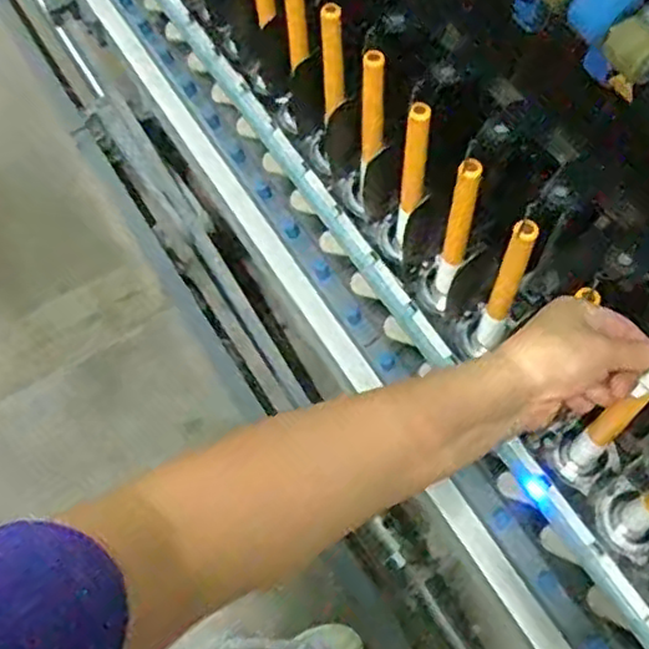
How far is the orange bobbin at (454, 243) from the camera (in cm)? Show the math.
Edge pixels: (474, 158), (439, 310)
True size ≈ 14.0 cm
Apparent size = sqrt((474 - 439)^2 + (310 - 158)^2) = 156 px
Focal length ≈ 730 px
Distance = focal length * true size / apparent size = 730 * 14.0 / 156 = 65.5 cm
